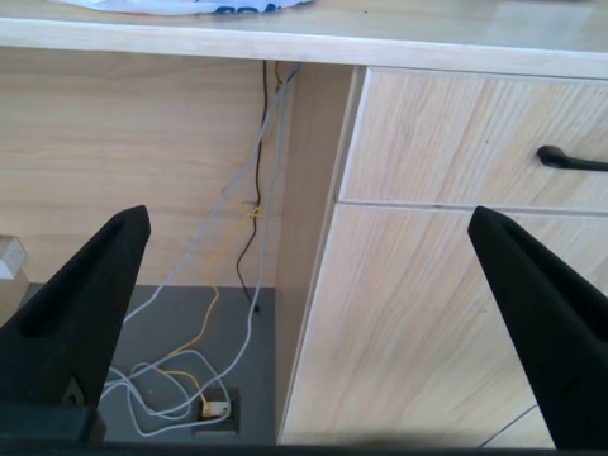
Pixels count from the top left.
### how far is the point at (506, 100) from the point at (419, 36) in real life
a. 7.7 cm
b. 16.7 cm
a.

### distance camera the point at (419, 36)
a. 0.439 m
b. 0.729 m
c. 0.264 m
c.

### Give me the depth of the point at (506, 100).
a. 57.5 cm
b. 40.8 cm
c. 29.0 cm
c.

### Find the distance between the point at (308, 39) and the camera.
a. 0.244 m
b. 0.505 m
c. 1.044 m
a.

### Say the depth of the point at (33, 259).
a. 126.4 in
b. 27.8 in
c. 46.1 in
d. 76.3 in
c.

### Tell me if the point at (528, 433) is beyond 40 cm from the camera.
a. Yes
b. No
a.

